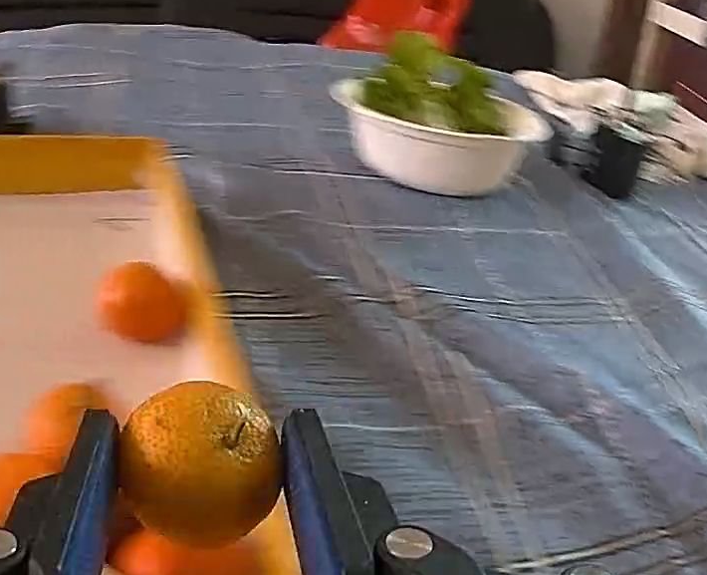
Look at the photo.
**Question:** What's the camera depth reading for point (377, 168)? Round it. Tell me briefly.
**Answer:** 42 cm, roughly.

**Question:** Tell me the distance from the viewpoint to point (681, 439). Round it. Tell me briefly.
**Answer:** 27 cm.

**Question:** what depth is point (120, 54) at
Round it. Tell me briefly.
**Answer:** Somewhere near 54 cm.

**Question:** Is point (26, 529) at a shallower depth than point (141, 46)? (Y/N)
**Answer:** Y

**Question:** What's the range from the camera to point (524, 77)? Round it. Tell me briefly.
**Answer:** Approximately 65 cm.

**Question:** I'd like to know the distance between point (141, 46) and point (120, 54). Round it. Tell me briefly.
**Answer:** Roughly 4 cm.

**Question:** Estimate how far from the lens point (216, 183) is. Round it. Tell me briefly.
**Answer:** 36 cm, roughly.

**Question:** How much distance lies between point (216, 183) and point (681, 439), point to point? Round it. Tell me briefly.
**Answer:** Roughly 30 cm.

